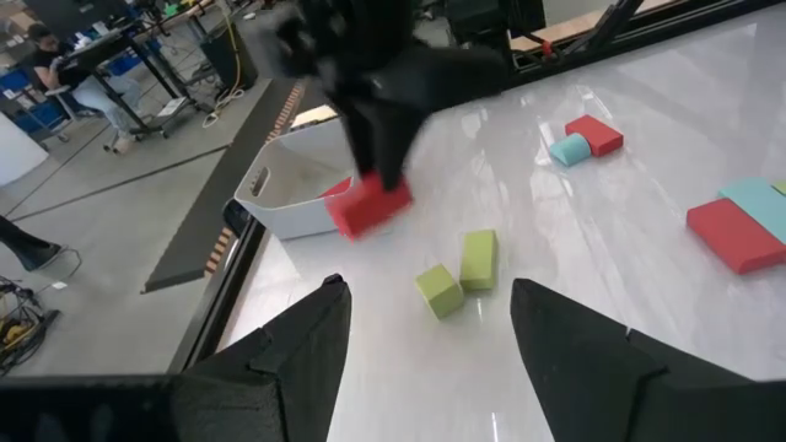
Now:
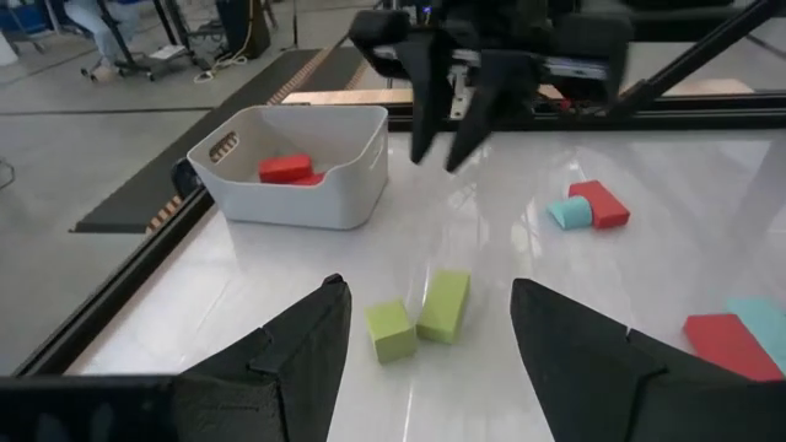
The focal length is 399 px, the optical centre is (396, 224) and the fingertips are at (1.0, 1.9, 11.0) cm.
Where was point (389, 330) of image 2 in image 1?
[437, 290]
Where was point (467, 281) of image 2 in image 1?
[493, 236]
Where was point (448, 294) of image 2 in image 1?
[479, 251]
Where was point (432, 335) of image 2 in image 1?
[474, 285]
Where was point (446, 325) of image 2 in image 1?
[484, 275]
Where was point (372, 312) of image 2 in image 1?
[421, 279]
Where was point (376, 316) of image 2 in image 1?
[425, 281]
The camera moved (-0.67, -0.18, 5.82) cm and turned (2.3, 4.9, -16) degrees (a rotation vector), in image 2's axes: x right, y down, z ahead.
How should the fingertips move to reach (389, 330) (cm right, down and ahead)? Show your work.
In image 1: (437, 290)
Lens distortion: small
With the camera's turn undone = (437, 290) rotated by (-2.3, -4.9, 16) degrees = (381, 310)
Shift in y = 310 - 330 = -20 px
Pixels from centre = 310 - 224 = 86 px
Depth = (focal length · move down - pixels from centre · move ahead) / shift = (399 · (-0.18) - 86 · 5.82) / (-20) = (-71.82 - 500.52) / (-20) = -572.34 / (-20) = 28.6 cm
Right of the camera = (x - centre x) · depth / focal length = (389 - 396) · 28.6 / 399 = -0.5 cm
Down from the camera = (y - centre y) · depth / focal length = (330 - 224) · 28.6 / 399 = 7.6 cm
From the fingertips = (right, down, depth) - fingertips = (-0.5, 7.6, 28.6) - (1.0, 1.9, 11.0) = (-1.5, 5.7, 17.6) cm
Between the fingers? no
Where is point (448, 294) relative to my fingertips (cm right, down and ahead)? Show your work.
In image 1: (479, 251)
Lens distortion: small, but the shift is too small to rely on once the turn is undone
Estimated depth ≈ 32.2 cm
Right of the camera = (x - centre x) · depth / focal length = (448 - 396) · 32.2 / 399 = 4.2 cm
Down from the camera = (y - centre y) · depth / focal length = (294 - 224) · 32.2 / 399 = 5.6 cm
From the fingertips = (right, down, depth) - fingertips = (4.2, 5.6, 32.2) - (1.0, 1.9, 11.0) = (3.2, 3.7, 21.2) cm
Between the fingers? no
